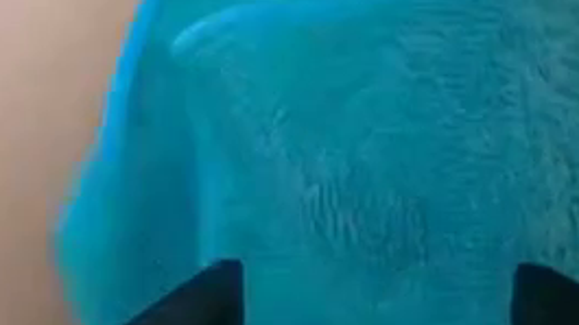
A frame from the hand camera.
deeper of the spot at 149,158 and the spot at 573,142 = The spot at 149,158.
depth reading for the spot at 501,319 = 113 millimetres.
estimated depth of the spot at 488,308 = 114 millimetres.
the spot at 92,107 range from camera = 163 millimetres.
measured distance the spot at 29,155 to the spot at 501,319 = 100 millimetres.
